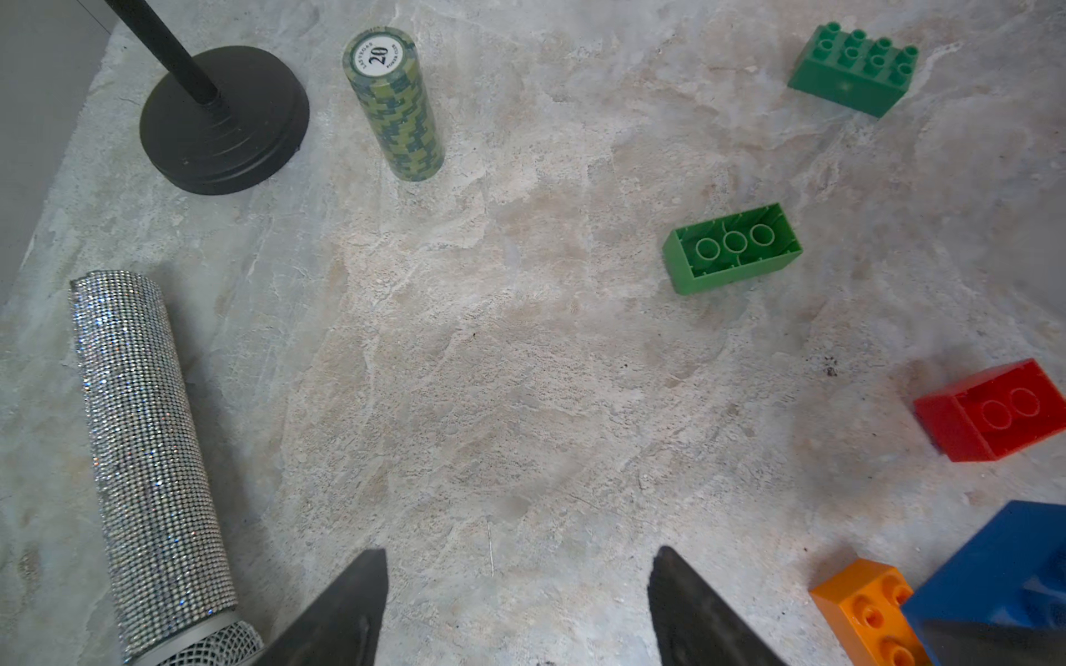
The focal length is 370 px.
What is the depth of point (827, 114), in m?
0.251
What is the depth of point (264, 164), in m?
0.252
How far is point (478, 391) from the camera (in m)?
0.210
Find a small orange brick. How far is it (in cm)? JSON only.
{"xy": [860, 598], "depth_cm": 16.1}
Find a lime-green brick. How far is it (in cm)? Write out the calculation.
Position in the image: (730, 248)
Endpoints: (723, 217), (739, 279)
Size in the image = √((739 - 723)² + (279 - 217)²) = 64 px
Real size ≈ 3.6 cm
Depth = focal length × real size / size in the image = 370 × 3.6 / 64 = 20.8 cm
